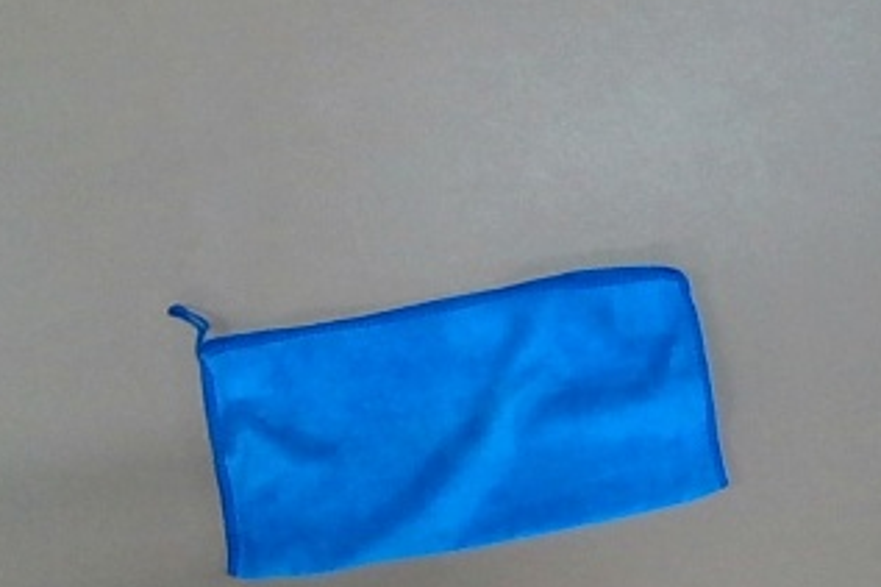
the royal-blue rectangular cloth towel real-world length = 29.4 cm
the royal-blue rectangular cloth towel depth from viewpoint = 62.9 cm
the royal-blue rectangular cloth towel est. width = 14.6 cm
